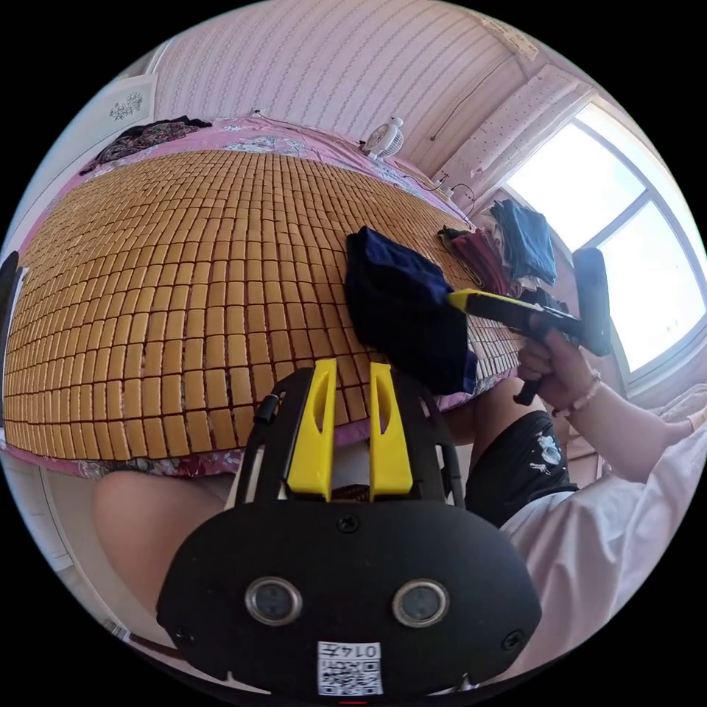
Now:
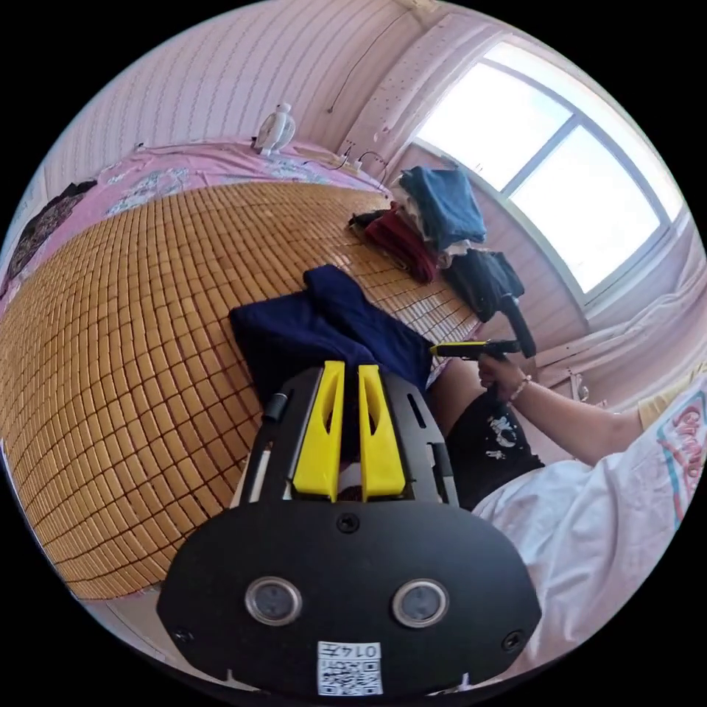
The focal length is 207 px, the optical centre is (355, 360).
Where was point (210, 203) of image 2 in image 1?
[324, 173]
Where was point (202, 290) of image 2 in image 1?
[308, 225]
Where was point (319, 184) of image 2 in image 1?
[415, 196]
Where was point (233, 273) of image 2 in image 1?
[337, 225]
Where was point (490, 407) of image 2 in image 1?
[538, 424]
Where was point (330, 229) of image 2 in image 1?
[422, 231]
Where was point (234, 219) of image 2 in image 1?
[344, 191]
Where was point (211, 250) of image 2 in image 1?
[321, 204]
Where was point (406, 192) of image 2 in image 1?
[494, 219]
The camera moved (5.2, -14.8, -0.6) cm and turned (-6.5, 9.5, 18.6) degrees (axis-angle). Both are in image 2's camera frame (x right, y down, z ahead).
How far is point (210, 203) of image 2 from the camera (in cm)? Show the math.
Match in image 1: (324, 173)
Lens distortion: too large to triangulate
Depth ≈ 47.3 cm
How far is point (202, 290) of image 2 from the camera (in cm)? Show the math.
Match in image 1: (308, 225)
Lens distortion: too large to triangulate
Depth ≈ 35.5 cm
